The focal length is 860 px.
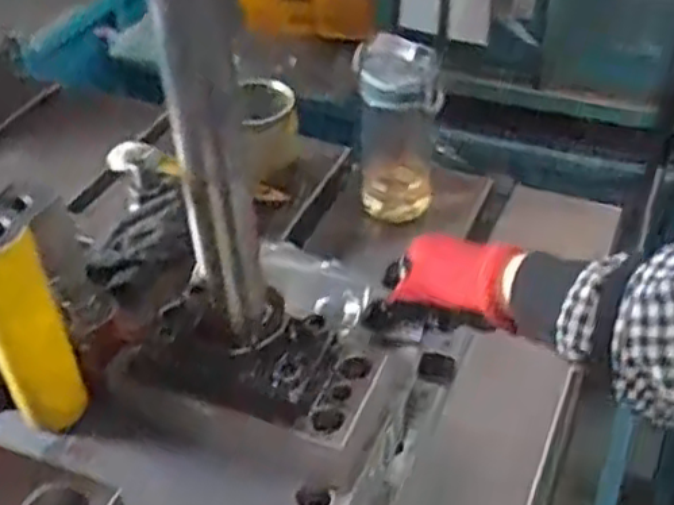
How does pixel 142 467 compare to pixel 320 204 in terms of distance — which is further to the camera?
pixel 320 204

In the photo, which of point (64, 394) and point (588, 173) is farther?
point (588, 173)

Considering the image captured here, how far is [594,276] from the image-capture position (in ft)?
1.572

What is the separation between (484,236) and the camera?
97.3cm

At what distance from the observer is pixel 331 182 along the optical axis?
85.6 cm

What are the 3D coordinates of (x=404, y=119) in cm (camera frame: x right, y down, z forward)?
(6.2, -12.2, 79.2)

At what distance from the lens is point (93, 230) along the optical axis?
830 mm

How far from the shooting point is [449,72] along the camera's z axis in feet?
5.558

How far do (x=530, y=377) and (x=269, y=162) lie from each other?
1.021ft

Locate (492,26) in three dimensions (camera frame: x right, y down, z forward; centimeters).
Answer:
(30.1, -43.8, 165.9)

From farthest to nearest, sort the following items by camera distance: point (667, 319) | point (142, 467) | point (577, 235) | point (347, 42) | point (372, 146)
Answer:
point (347, 42)
point (577, 235)
point (372, 146)
point (142, 467)
point (667, 319)

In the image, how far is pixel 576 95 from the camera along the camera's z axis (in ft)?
5.455

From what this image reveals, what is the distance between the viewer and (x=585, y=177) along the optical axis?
185.2 cm

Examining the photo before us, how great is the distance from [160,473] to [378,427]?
12.6 centimetres

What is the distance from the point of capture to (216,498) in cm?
47.5

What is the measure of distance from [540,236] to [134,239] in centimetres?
44.6

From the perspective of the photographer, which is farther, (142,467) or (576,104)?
(576,104)

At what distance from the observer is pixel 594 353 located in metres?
0.484

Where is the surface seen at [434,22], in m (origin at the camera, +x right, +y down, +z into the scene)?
(0.189, -0.447, 1.666)

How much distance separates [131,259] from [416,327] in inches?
11.86

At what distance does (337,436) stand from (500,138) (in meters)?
1.393

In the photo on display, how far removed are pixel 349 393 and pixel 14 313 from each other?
184 mm

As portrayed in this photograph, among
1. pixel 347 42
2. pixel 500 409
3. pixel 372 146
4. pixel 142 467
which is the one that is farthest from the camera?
pixel 347 42
